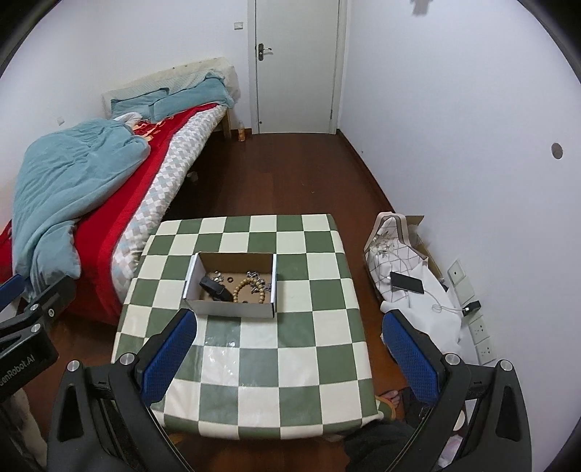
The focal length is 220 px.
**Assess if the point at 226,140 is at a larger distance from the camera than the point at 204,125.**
yes

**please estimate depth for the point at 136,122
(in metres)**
Maybe 1.42 m.

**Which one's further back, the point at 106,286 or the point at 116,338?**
It's the point at 106,286.

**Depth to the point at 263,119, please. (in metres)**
Maybe 2.08 m.

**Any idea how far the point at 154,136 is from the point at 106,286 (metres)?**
They're about 1.10 m apart.

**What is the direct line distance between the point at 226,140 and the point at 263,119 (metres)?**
~0.45 m

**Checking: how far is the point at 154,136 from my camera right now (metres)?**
It's about 1.12 m away.

